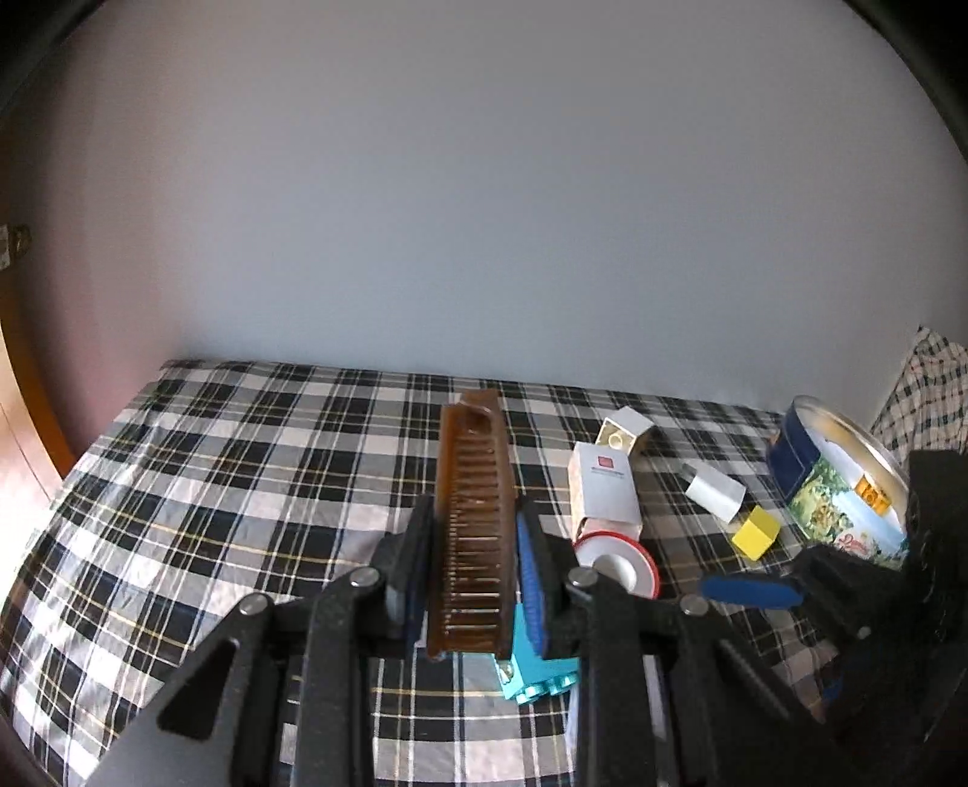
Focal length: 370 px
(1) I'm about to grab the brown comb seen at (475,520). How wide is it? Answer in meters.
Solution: 0.025
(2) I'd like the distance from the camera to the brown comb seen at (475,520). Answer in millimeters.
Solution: 114
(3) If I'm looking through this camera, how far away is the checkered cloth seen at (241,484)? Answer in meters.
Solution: 0.209
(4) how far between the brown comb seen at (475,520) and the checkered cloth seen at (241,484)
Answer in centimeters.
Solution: 18.1
